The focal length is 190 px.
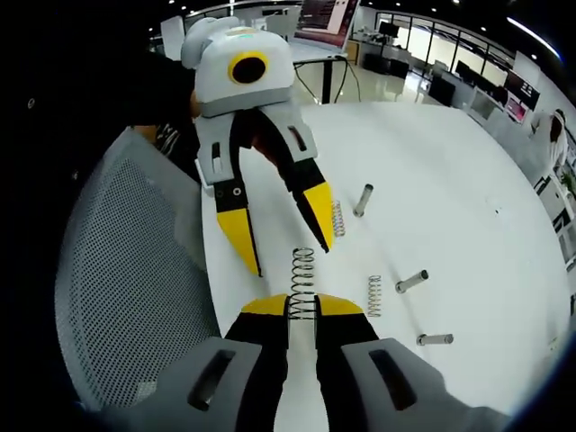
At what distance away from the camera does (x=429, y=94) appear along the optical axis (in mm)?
2953

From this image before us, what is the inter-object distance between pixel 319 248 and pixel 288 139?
0.496 feet

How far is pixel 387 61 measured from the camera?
3.106 m

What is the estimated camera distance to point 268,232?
0.259m

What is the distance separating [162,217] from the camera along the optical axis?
0.214 metres

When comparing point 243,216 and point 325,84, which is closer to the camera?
point 243,216

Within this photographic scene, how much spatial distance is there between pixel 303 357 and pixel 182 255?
0.669 ft

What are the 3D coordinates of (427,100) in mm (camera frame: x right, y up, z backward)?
(2775, 2381, -2777)

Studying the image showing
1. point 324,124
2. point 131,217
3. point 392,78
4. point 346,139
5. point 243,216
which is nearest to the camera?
point 243,216

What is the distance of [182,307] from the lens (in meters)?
0.188

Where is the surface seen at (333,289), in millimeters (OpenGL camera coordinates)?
(45, -91, -212)

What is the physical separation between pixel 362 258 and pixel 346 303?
0.152m

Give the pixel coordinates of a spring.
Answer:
(303, 270)

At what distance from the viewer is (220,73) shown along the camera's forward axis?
90 millimetres

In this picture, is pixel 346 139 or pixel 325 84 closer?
pixel 346 139

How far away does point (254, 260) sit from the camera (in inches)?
4.87

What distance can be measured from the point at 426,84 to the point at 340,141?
5.259 metres

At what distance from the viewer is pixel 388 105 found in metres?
0.510
